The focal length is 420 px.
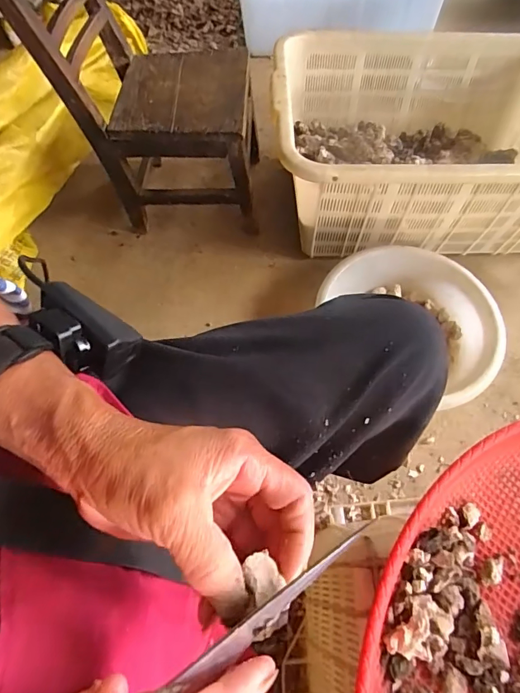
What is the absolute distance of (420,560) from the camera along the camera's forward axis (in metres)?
0.360

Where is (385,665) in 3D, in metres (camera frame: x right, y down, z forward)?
(0.097, 0.237, 0.348)

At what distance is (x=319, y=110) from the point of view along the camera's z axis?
0.938m

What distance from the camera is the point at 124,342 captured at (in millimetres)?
275

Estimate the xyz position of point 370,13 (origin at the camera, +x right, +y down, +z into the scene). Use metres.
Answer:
(0.340, -1.030, 1.147)

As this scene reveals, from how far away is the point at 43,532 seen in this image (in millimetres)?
252

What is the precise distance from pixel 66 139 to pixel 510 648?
1.052 metres

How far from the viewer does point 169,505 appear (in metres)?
0.199

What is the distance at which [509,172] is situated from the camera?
0.602 m

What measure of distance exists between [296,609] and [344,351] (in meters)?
0.437

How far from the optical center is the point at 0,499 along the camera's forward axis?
243 mm

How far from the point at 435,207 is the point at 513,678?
62.0 cm

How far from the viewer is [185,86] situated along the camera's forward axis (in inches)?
29.27

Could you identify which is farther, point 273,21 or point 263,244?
point 273,21

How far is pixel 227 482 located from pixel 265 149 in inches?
39.31

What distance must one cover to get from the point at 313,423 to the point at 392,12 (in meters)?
1.394

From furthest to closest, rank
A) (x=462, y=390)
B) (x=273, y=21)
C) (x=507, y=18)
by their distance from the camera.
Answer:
(x=507, y=18) > (x=273, y=21) > (x=462, y=390)

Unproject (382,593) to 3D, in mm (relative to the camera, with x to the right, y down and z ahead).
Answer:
(90, 175, 324)

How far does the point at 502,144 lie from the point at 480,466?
927 millimetres

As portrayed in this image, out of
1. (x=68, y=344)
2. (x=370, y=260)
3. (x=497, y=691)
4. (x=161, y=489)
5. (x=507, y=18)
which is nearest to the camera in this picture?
(x=161, y=489)

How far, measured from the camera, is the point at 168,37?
1253 mm

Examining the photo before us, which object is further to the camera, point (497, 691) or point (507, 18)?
point (507, 18)

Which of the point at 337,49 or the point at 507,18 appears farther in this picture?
the point at 507,18
